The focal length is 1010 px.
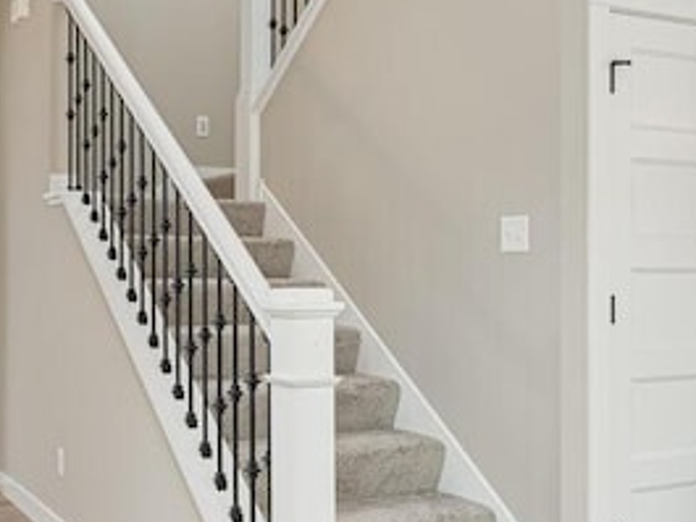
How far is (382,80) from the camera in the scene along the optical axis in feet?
13.2

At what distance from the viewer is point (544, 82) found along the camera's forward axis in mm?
3343

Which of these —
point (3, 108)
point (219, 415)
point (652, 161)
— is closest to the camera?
point (219, 415)

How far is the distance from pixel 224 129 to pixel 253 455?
323 cm

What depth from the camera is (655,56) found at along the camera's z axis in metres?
3.60

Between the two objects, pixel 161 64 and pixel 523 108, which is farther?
pixel 161 64

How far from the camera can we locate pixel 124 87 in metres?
3.75

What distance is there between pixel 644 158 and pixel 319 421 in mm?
1577

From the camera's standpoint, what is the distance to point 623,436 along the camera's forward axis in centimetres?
350

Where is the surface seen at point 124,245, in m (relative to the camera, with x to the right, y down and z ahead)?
(-0.88, -0.06, 3.89)

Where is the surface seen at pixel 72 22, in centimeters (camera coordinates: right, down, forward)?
(-123, -108, 440)

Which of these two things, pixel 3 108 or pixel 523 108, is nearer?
pixel 523 108

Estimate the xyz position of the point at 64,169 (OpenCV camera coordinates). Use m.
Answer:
(-1.27, -0.41, 4.41)

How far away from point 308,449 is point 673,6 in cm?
202

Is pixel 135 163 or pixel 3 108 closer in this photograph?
pixel 135 163

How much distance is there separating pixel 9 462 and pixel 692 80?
3678 millimetres

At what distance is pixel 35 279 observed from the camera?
4.68 metres

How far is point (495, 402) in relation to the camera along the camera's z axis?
354 cm

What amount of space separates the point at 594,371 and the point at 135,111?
180 cm

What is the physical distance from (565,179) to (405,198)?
0.75 meters

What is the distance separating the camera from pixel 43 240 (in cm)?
459

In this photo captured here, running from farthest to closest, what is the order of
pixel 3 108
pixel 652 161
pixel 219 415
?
pixel 3 108, pixel 652 161, pixel 219 415

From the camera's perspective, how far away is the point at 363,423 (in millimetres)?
3819
